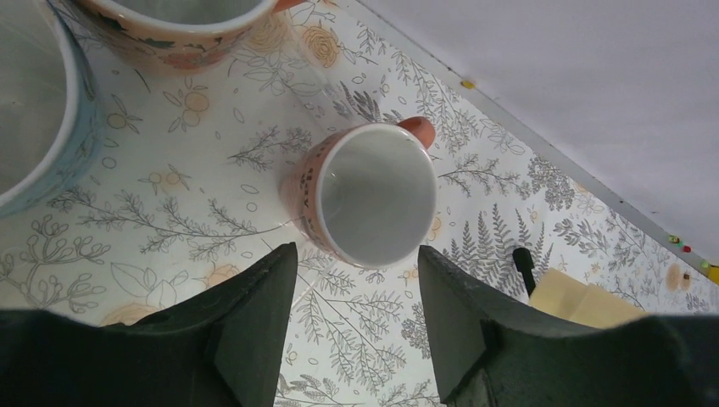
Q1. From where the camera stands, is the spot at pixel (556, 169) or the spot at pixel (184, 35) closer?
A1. the spot at pixel (184, 35)

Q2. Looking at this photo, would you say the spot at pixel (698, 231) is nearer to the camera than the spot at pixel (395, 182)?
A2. no

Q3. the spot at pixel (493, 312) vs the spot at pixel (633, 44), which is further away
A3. the spot at pixel (633, 44)

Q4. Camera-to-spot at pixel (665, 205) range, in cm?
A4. 42.1 cm

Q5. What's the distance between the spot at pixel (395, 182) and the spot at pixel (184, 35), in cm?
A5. 12.1 cm

